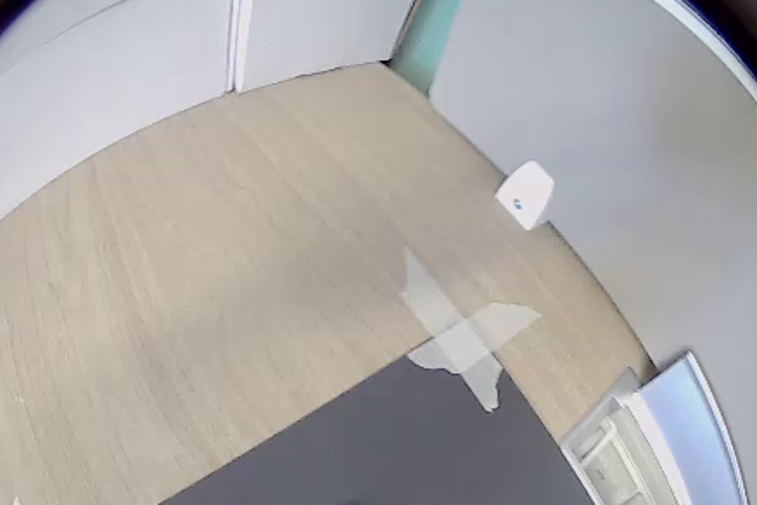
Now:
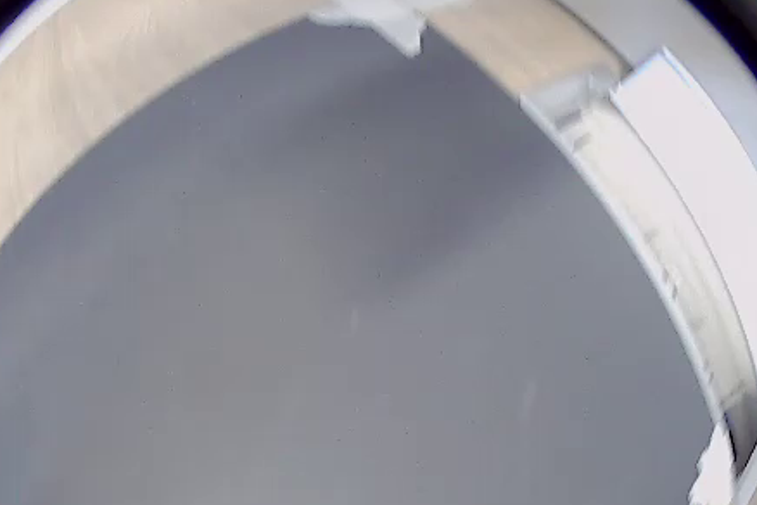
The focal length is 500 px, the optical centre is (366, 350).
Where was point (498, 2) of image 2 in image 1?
[557, 314]
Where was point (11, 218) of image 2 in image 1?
[133, 500]
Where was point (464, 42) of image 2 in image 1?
[528, 387]
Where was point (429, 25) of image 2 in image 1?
[504, 368]
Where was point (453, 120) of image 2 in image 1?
[515, 477]
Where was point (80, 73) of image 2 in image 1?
[174, 346]
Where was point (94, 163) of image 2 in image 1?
[231, 486]
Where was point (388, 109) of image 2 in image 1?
[472, 474]
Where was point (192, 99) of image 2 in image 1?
[320, 447]
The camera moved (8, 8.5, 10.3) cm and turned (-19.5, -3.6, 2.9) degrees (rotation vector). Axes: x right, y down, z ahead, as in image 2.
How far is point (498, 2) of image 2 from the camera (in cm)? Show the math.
In image 1: (557, 314)
Lens distortion: too large to triangulate
Depth by eye ≈ 22.4 cm
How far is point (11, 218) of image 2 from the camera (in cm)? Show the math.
In image 1: (133, 500)
Lens distortion: too large to triangulate
Depth by eye ≈ 18.4 cm
